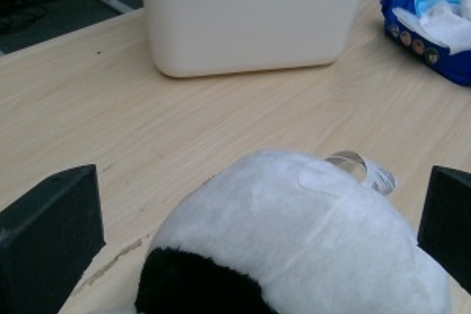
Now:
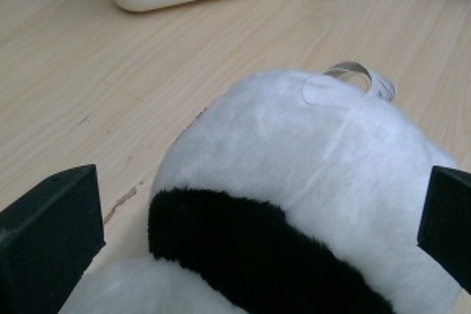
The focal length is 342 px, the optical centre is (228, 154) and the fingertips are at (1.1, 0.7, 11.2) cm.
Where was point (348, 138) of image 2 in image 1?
[333, 224]
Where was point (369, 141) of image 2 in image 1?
[352, 230]
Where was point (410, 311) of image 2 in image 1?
out of view
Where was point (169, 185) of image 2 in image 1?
[164, 244]
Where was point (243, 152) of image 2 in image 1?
[234, 223]
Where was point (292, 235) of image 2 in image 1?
[265, 312]
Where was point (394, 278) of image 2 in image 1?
out of view
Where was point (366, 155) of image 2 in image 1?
[347, 243]
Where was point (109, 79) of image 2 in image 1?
[138, 134]
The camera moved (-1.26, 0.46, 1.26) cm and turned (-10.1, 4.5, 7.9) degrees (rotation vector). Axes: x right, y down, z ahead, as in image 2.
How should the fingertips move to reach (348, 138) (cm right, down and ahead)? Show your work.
Match in image 1: (333, 224)
Lens distortion: small
Corrected for the turn = (333, 224) rotated by (10.1, -4.5, -7.9) degrees = (307, 149)
Parallax in x = 307 − 348 = -41 px
Pixels from centre = 307 − 228 = 79 px
Depth = (focal length × move right − pixels from centre × move ahead) / parallax = (342 × (-1.26) − 79 × 1.26) / (-41) = (-430.92 − 99.54) / (-41) = -530.46 / (-41) = 12.9 cm
Right of the camera = (x − centre x) × depth / focal length = (348 − 228) × 12.9 / 342 = 4.5 cm
Down from the camera = (y − centre y) × depth / focal length = (138 − 154) × 12.9 / 342 = -0.6 cm
From the fingertips = (right, down, depth) − fingertips = (4.5, -0.6, 12.9) − (1.1, 0.7, 11.2) = (3.4, -1.3, 1.7) cm
Would the fingertips close on that exact spot? no
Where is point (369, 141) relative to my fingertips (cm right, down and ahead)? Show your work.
Match in image 1: (352, 230)
Lens distortion: small
Corrected for the turn = (352, 230) rotated by (10.1, -4.5, -7.9) degrees = (325, 153)
Parallax in x = 325 − 369 = -44 px
Pixels from centre = 325 − 228 = 97 px
Depth = (focal length × move right − pixels from centre × move ahead) / parallax = (342 × (-1.26) − 97 × 1.26) / (-44) = (-430.92 − 122.22) / (-44) = -553.14 / (-44) = 12.6 cm
Right of the camera = (x − centre x) × depth / focal length = (369 − 228) × 12.6 / 342 = 5.2 cm
Down from the camera = (y − centre y) × depth / focal length = (141 − 154) × 12.6 / 342 = -0.5 cm
From the fingertips = (right, down, depth) − fingertips = (5.2, -0.5, 12.6) − (1.1, 0.7, 11.2) = (4.1, -1.2, 1.4) cm
Would the fingertips close on that exact spot? no
